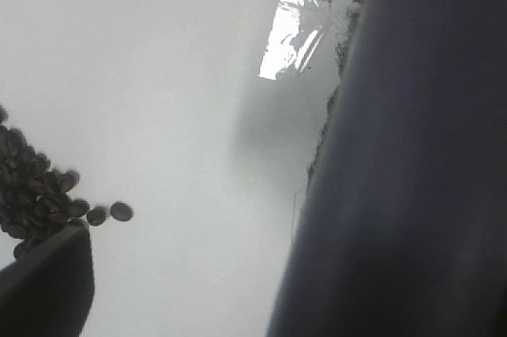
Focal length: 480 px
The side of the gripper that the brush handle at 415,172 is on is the right.
